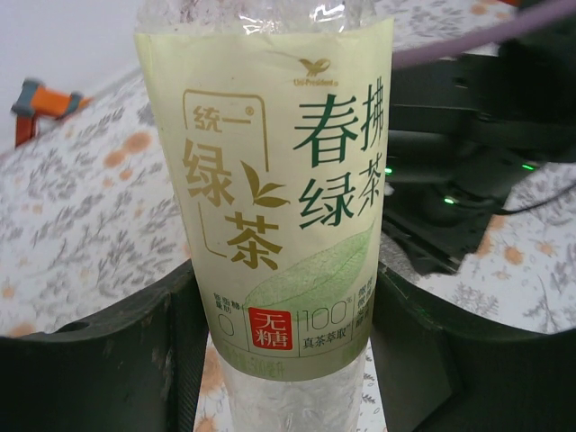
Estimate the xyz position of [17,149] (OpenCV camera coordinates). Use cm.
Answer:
(-42.1, -10.6, 55.0)

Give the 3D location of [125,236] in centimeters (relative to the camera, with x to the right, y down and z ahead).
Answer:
(-20.3, 2.5, 44.9)

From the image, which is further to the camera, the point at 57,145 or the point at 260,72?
the point at 57,145

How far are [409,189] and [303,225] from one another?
0.229 metres

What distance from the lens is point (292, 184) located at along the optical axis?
7.5 centimetres

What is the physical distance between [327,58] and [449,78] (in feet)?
0.495

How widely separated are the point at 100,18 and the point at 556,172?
0.686 metres

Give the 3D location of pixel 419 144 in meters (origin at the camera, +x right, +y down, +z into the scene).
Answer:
(0.074, -0.039, 0.191)

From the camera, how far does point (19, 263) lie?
44.4cm

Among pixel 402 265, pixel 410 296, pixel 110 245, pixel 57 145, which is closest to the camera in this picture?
pixel 410 296

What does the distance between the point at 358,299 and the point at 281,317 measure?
2.3 centimetres

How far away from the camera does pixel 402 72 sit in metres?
0.185

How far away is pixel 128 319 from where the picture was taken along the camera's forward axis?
0.251ft

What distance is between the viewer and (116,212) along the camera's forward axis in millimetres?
467

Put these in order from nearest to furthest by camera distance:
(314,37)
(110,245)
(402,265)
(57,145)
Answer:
(314,37), (402,265), (110,245), (57,145)

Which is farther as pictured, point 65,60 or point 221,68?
point 65,60

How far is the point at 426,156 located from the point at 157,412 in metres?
0.174

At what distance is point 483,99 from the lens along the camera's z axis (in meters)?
0.178

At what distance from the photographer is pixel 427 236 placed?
0.942 feet

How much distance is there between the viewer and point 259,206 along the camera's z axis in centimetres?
7.8

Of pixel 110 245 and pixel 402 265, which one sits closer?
pixel 402 265

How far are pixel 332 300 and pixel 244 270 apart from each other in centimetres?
2.5

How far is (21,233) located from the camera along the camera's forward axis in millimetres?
465
